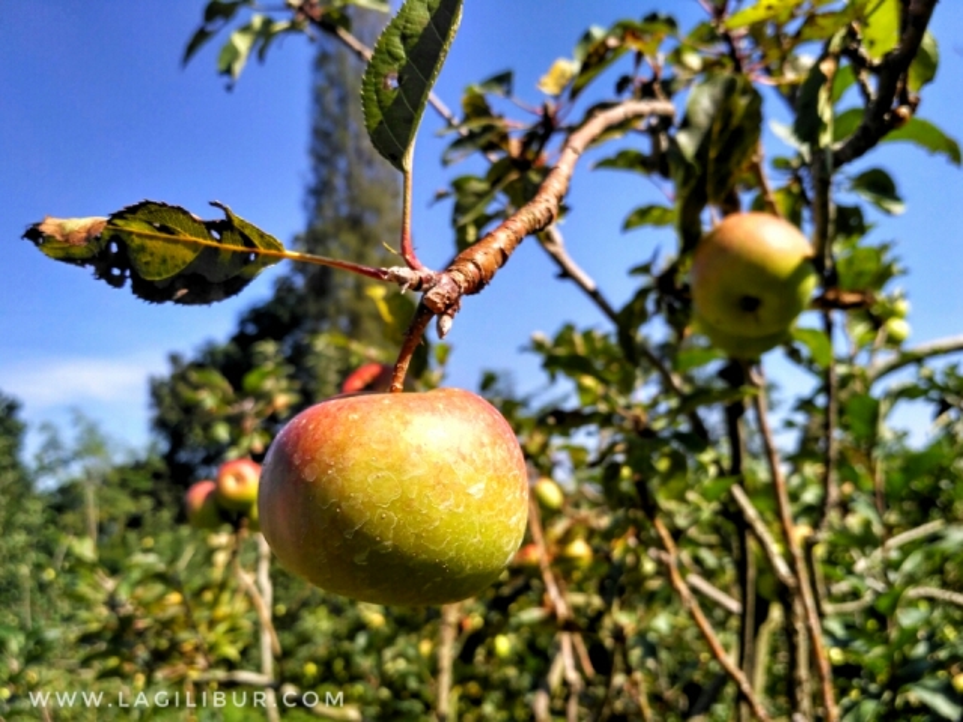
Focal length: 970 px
how long the leaf with holes at column 163, row 251 is?
I make the leaf with holes at column 163, row 251 about 0.069 m.
Measure the width of the green apple at column 396, row 497 from the image.
About 0.069 m.
0.01 m wide hole, the leaf with holes at column 163, row 251 pass or not
Reply YES or NO.
NO
Depth of the leaf with holes at column 163, row 251 from the viewer?
It's 0.264 m away.
Say how far the tree branch at column 531, row 212 is from the green apple at column 396, row 497.
Roughly 0.082 m in a straight line.
how wide the tree branch at column 531, row 212 is?
Looks like 0.008 m.
